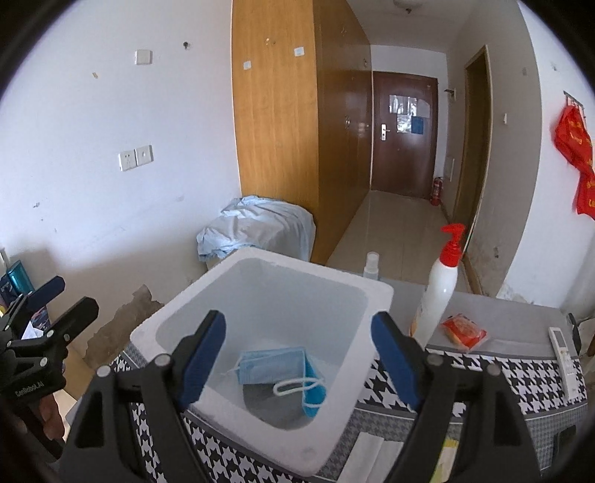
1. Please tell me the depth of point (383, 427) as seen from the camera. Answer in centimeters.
It's about 20.5cm away.
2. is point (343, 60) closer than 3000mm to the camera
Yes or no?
Yes.
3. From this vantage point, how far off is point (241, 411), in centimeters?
Around 10.7cm.
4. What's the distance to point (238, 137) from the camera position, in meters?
Estimated at 1.365m.
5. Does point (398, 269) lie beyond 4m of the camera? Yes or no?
No.
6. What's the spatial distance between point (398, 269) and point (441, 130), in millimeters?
Close to 2557mm.
